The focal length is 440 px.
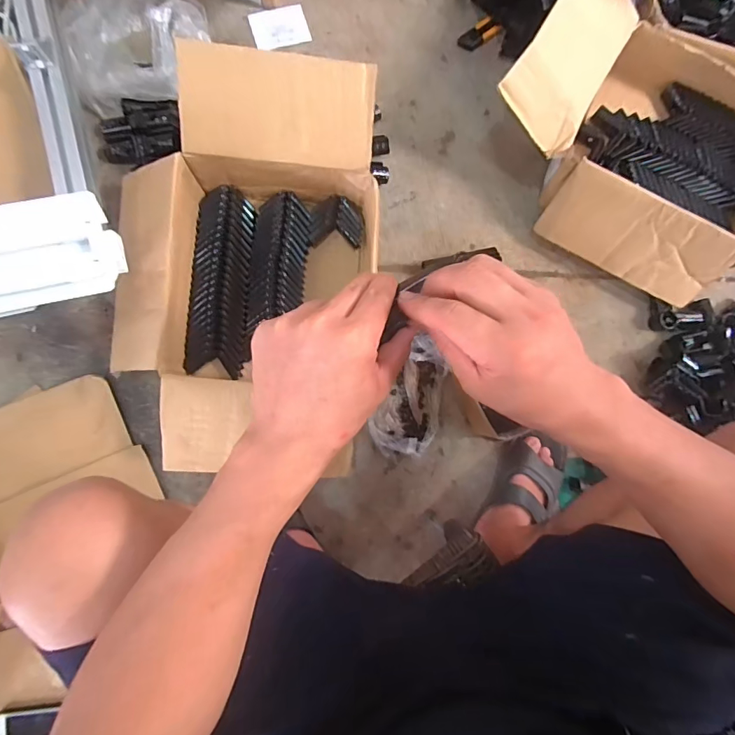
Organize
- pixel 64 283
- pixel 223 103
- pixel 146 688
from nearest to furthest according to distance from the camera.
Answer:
pixel 146 688, pixel 64 283, pixel 223 103

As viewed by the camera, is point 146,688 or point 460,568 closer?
point 146,688

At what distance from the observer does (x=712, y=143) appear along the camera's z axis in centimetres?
75.5

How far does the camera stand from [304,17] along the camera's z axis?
2.632 feet

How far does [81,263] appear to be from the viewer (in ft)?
1.794

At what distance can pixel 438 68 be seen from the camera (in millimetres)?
811

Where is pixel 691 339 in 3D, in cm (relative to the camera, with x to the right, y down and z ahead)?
(58.9, -5.1, 79.9)

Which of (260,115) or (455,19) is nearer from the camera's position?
(260,115)

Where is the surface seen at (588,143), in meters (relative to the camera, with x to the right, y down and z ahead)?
(0.377, -0.382, 0.754)

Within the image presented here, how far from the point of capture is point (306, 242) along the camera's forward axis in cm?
73.6

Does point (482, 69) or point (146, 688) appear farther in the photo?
point (482, 69)

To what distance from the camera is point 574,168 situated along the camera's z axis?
686 millimetres

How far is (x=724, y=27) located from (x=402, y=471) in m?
0.905

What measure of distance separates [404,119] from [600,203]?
14.49 inches

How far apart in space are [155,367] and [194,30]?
51.6 cm

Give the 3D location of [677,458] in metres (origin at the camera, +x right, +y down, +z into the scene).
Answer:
(0.204, 0.060, 0.290)

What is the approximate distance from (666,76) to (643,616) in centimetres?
84.7

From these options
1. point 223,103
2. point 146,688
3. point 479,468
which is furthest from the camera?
point 479,468

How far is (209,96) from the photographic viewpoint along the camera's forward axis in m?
0.605

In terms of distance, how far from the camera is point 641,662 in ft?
1.339

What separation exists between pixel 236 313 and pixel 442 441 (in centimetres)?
40.6

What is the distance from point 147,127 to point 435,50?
20.76 inches

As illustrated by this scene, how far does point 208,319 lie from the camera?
0.703 metres
